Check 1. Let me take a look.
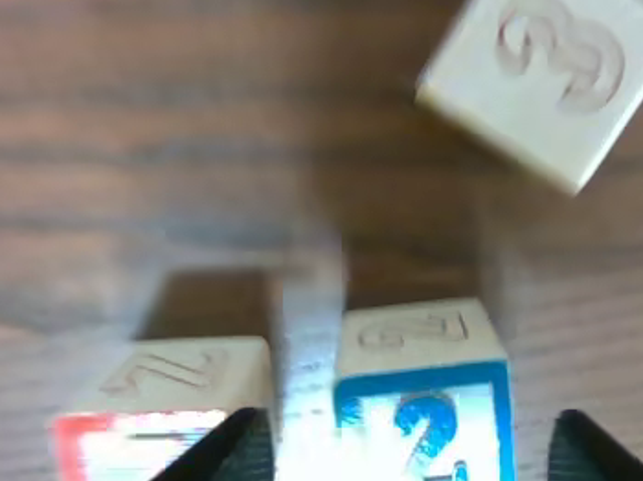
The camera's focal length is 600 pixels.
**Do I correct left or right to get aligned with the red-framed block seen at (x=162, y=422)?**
The answer is left.

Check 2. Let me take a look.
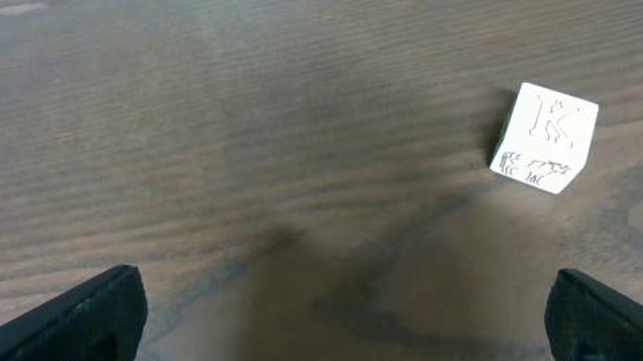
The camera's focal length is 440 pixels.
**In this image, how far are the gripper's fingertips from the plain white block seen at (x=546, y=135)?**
The plain white block seen at (x=546, y=135) is 11.4 cm away.

